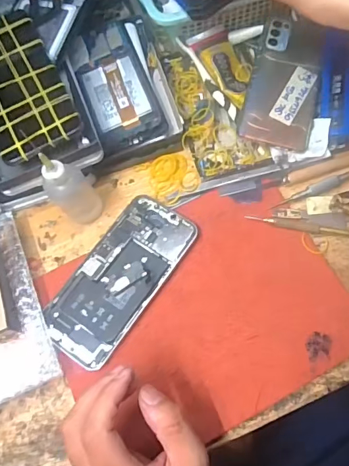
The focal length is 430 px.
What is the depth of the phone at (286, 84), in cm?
45.6
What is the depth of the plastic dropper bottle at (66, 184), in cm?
40.5
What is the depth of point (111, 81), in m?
0.464
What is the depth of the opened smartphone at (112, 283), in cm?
40.9
